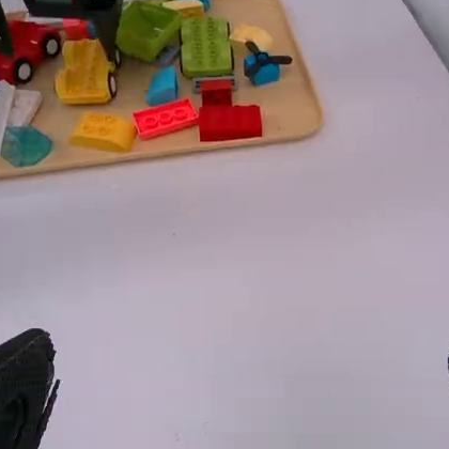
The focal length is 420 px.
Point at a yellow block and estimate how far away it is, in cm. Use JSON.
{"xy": [107, 133], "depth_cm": 41.4}
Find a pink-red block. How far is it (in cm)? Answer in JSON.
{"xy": [167, 118], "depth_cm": 44.3}
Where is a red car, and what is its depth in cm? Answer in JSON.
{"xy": [35, 42], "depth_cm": 48.1}
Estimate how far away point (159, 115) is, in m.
0.44
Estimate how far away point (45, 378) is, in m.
0.09
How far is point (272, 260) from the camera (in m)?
0.37
